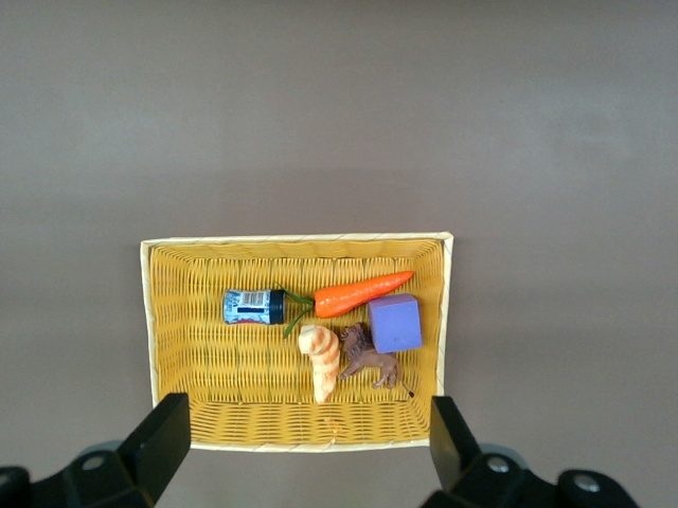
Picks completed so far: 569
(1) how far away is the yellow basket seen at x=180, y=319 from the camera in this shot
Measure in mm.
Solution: 572
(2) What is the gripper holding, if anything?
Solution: The gripper is not holding anything.
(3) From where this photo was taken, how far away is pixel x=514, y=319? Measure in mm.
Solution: 593
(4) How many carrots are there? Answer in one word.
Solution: One
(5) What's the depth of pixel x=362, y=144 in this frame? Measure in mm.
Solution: 558
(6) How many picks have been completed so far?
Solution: 569 picks
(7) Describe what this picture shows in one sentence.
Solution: A yellow wicker basket on a plain grey surface holds a toy carrot, a purple block, a small bottle, a toy lion and a twisted bread-like item, with open gripper fingers at the bottom edge.
